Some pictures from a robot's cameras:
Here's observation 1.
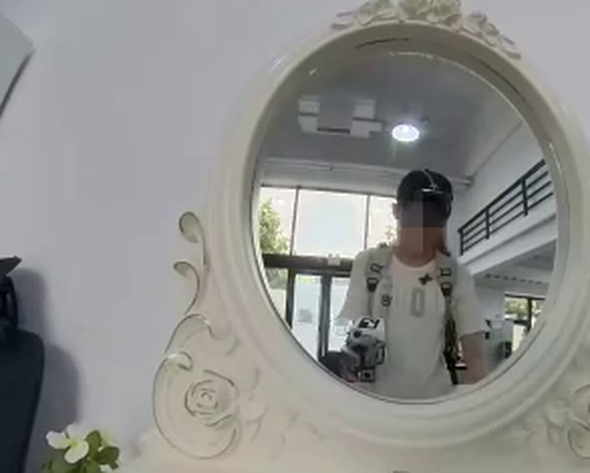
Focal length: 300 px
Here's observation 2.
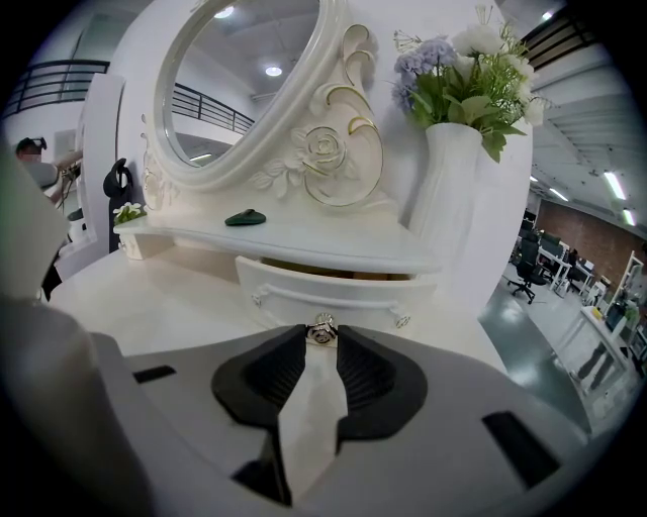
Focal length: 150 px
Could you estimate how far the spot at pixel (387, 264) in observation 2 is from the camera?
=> Approx. 0.111 metres
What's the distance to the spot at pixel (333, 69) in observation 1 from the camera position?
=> Approx. 0.484 metres
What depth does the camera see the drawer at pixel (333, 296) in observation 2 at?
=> Approx. 0.119 metres
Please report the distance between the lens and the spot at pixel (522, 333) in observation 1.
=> Approx. 0.312 metres
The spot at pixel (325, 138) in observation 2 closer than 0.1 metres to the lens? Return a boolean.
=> False
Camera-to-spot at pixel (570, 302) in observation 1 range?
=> Approx. 0.285 metres
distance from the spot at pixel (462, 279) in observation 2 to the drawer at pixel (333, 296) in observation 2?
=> Approx. 0.217 metres
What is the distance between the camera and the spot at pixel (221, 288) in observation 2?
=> Approx. 0.201 metres
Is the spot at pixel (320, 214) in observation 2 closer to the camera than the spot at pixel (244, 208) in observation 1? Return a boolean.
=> True
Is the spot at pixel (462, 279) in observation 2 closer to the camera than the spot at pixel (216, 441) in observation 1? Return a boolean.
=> True
